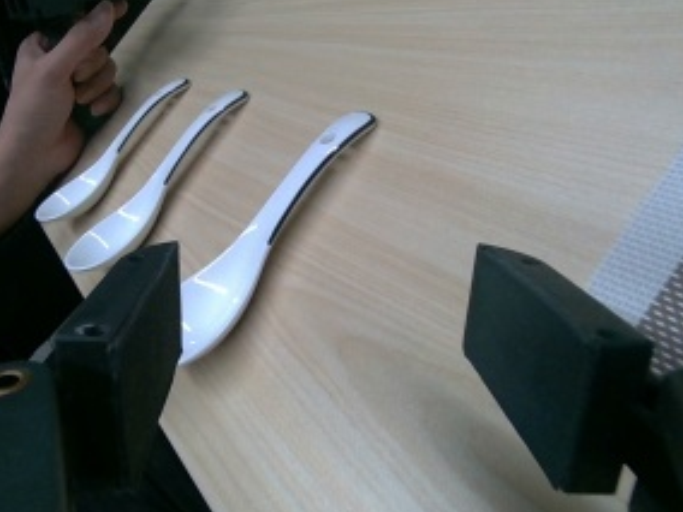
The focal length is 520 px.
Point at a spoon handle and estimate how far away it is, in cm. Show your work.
Pixel: (357, 123)
Endpoints: (255, 234), (363, 111)
Size in the image = √((363 - 255)² + (234 - 111)²) = 164 px
Physical size ≈ 6.7 cm
Distance = focal length × physical size / size in the image = 520 × 6.7 / 164 = 21.2 cm
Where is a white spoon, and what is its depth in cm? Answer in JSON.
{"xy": [220, 287], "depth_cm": 20.2}
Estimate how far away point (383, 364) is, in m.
0.16
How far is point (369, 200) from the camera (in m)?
0.19
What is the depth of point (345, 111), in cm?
22.9
